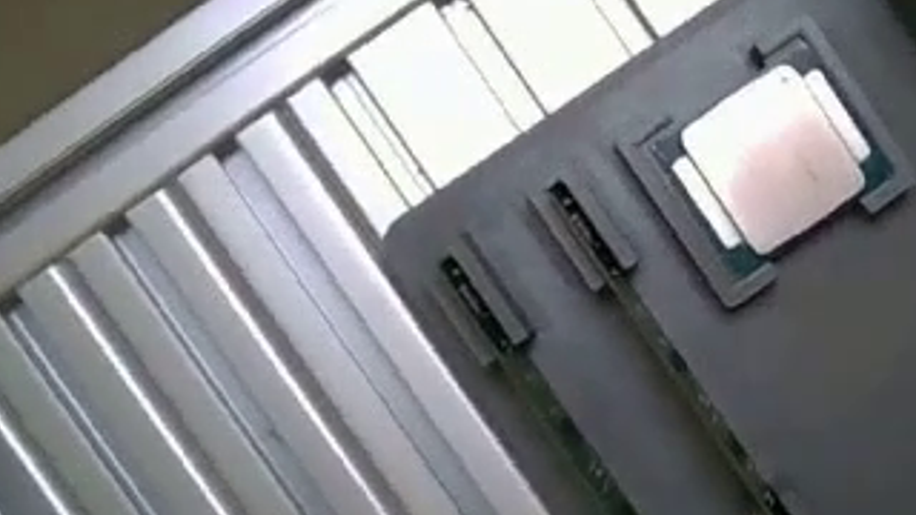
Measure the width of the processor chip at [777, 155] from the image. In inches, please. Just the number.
1.9
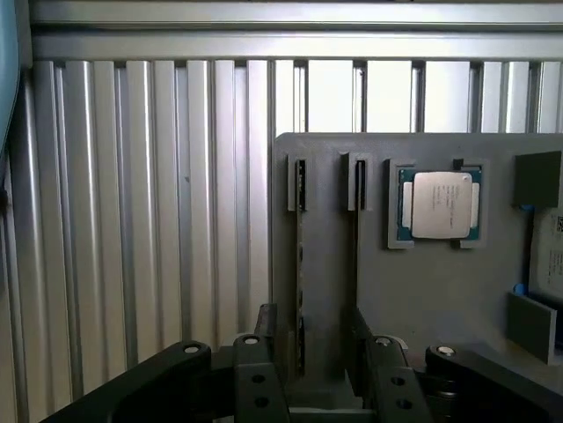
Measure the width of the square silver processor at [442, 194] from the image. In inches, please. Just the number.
1.5
